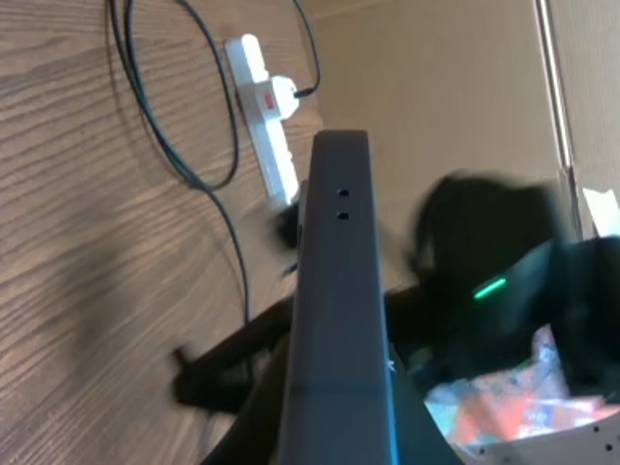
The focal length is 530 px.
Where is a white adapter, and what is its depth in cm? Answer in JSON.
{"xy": [265, 92], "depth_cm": 60.8}
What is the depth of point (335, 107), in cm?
102.7
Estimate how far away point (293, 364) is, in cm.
7.2
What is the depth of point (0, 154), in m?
0.278
